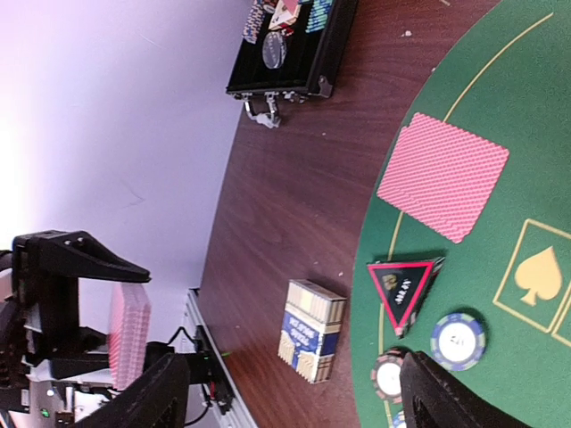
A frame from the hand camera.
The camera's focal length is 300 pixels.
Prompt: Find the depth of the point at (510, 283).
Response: Approximately 146mm.

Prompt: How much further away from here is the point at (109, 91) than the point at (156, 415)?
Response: Approximately 401mm.

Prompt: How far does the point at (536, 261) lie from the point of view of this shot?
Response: Approximately 134mm.

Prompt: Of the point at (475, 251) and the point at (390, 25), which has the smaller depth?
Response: The point at (475, 251).

